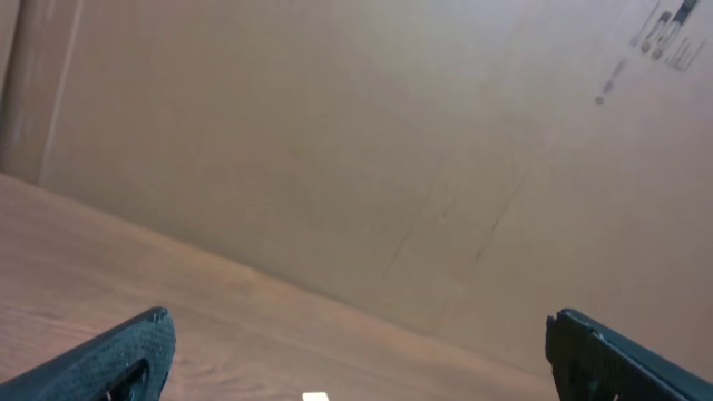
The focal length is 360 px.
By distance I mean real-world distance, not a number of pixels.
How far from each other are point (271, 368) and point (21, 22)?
2.296 ft

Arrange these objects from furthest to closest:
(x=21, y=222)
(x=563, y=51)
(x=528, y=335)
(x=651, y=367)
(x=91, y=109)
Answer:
(x=528, y=335)
(x=91, y=109)
(x=563, y=51)
(x=21, y=222)
(x=651, y=367)

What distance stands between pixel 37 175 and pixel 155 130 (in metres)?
0.25

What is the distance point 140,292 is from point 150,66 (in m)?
0.38

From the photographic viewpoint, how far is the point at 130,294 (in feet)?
1.58

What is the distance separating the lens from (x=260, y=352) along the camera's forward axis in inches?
19.17

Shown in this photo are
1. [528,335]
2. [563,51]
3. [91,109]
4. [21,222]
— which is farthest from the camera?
[528,335]

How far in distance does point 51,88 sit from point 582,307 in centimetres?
107.1

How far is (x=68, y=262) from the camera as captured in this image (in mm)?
488

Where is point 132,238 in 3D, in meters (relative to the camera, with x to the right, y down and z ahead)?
(-0.374, 0.062, 0.594)

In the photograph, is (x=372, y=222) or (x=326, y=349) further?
(x=372, y=222)

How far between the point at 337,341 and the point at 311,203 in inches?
9.44

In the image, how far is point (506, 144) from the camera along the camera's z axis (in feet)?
2.07

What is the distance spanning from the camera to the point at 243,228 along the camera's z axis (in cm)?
67.0

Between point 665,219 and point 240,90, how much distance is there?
2.659 ft

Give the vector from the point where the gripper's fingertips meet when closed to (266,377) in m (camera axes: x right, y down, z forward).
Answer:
(-0.114, 0.188, 0.360)

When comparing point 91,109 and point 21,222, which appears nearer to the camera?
point 21,222

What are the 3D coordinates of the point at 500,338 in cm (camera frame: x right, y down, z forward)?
(29.0, 27.7, 73.1)

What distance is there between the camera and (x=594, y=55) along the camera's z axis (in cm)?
59.5

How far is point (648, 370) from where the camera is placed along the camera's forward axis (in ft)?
0.21

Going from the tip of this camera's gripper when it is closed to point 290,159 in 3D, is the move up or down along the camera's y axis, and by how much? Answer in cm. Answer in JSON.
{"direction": "up", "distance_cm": 10.7}

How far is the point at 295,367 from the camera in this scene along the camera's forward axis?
491 millimetres

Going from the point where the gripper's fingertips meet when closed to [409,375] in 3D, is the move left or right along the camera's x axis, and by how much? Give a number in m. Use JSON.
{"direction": "right", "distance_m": 0.083}

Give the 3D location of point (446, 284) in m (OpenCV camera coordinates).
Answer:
(0.170, 0.160, 0.698)

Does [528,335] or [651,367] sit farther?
[528,335]

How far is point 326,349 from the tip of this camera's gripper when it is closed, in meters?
0.50

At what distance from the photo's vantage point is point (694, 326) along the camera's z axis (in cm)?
73.3
